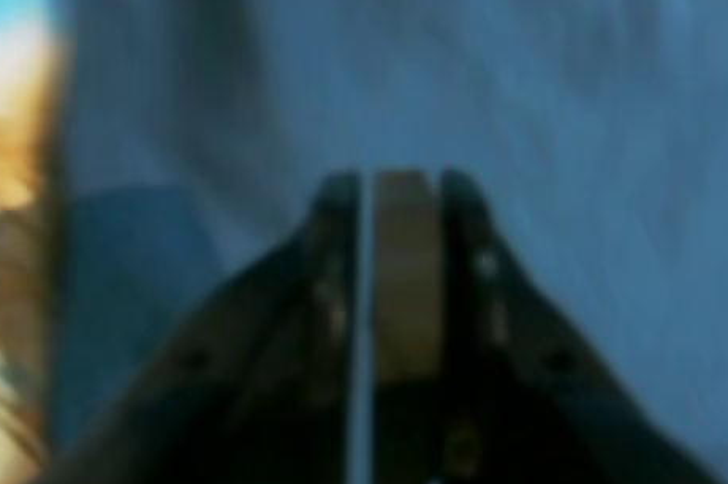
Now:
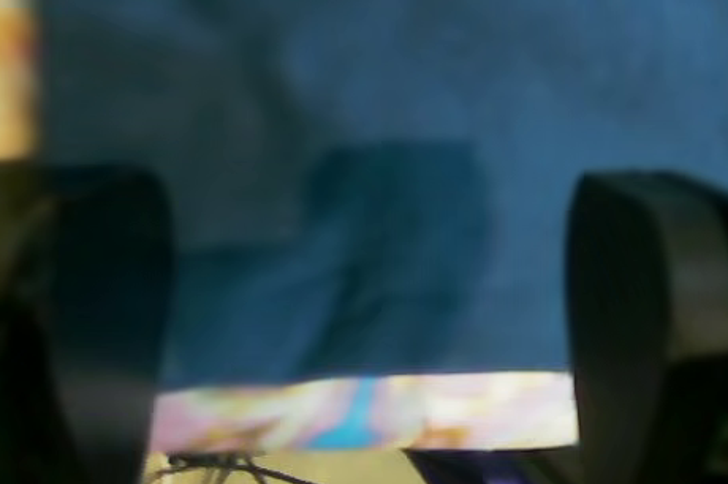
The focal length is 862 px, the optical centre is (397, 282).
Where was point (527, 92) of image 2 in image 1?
hidden
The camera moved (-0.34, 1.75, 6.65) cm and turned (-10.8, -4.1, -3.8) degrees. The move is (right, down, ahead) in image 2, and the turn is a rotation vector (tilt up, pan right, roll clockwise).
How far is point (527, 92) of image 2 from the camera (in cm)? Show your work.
In image 1: hidden, so can't triangulate
Depth: about 14.3 cm
